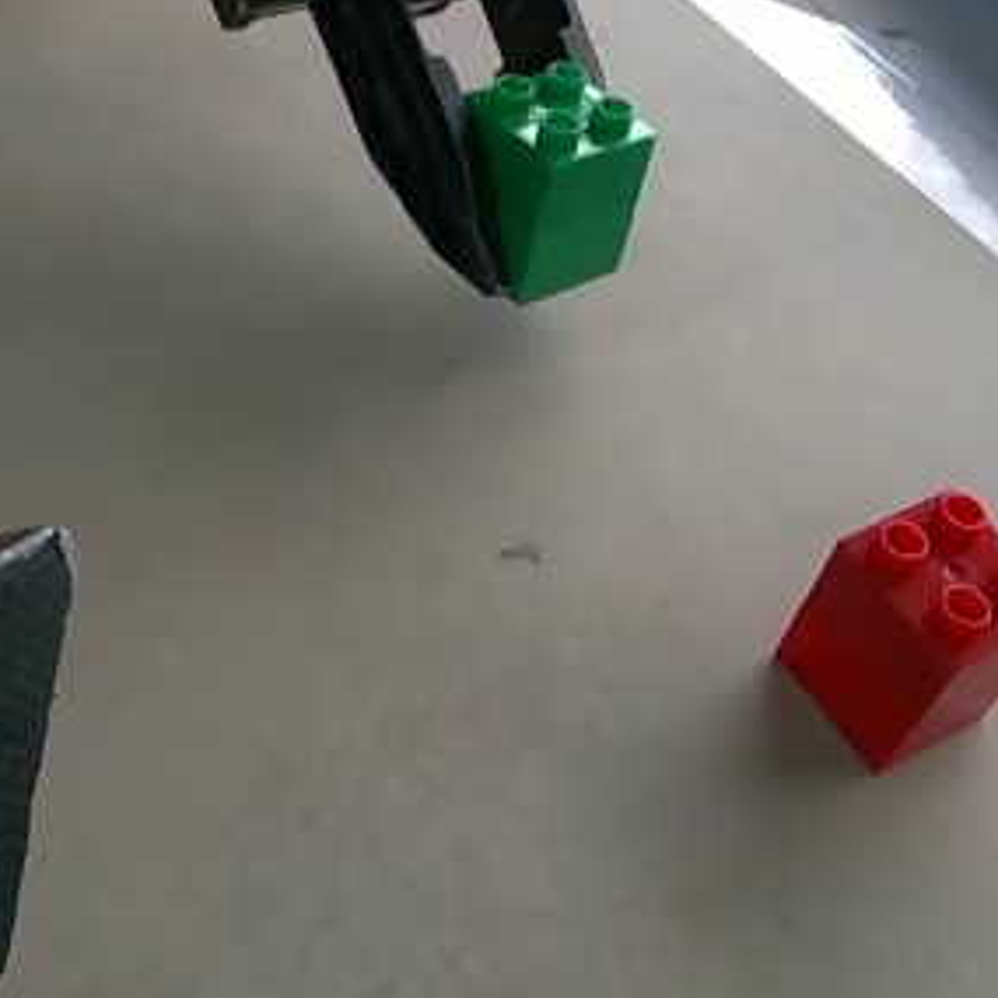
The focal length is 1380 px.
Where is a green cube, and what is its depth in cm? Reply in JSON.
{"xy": [565, 152], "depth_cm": 28.4}
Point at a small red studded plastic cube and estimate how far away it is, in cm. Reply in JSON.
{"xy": [901, 639], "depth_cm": 23.6}
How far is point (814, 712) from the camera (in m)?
0.261
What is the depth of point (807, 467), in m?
0.305
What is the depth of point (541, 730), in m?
0.249
